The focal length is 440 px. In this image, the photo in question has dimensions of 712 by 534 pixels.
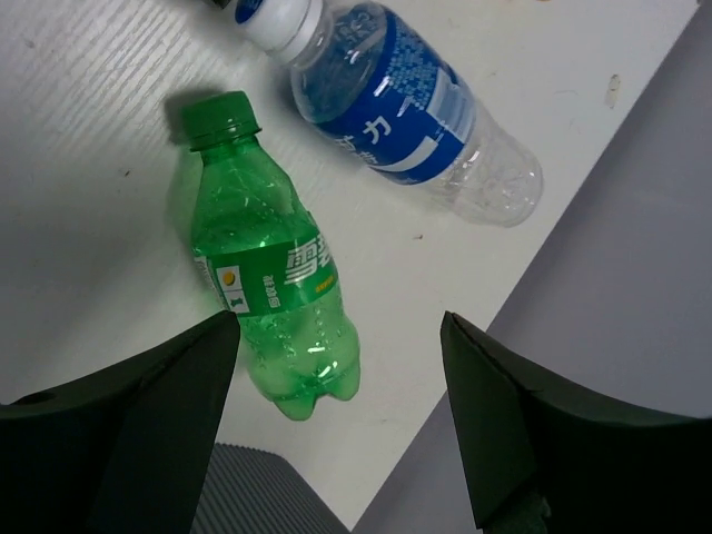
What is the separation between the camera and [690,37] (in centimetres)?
47.0

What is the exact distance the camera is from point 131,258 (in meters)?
0.201

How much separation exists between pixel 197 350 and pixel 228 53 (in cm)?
14.3

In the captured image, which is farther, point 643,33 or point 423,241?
point 643,33

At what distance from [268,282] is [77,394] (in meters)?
0.114

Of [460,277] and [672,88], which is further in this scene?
[672,88]

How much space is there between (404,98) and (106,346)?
0.181 meters

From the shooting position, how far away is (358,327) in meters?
0.318

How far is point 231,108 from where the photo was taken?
0.178 m

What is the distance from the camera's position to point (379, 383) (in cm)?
36.2

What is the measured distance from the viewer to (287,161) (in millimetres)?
233

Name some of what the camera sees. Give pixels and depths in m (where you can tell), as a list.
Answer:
- clear blue-label bottle (405, 112)
- green bottle (266, 289): 0.191 m

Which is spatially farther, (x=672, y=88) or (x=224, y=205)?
(x=672, y=88)

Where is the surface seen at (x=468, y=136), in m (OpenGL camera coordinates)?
(0.056, 0.069, -0.217)

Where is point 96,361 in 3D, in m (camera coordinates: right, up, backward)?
(-0.126, -0.042, -0.209)

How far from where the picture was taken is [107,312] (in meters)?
0.203

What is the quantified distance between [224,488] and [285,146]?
7.21 inches

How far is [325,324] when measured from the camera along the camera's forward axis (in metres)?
0.211
